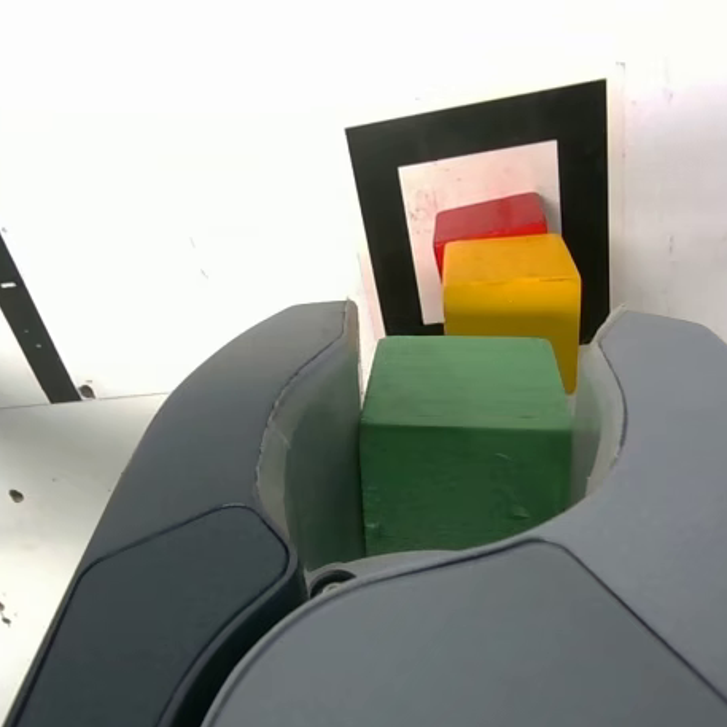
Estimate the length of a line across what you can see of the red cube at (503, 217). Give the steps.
Actual span ≈ 4.6 cm
Edges: (433, 245), (545, 202)
Span in pixels = √((545 - 433)² + (245 - 202)²) = 120 px
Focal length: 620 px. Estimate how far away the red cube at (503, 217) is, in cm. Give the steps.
Distance from the camera = focal length × actual span / span in pixels = 620 × 4.6 / 120 = 23.8 cm
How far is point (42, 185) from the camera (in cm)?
27.3
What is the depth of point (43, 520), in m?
0.382
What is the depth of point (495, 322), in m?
0.189
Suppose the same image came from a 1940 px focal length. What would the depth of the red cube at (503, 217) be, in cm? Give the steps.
Distance from the camera = focal length × actual span / span in pixels = 1940 × 4.6 / 120 = 74.4 cm
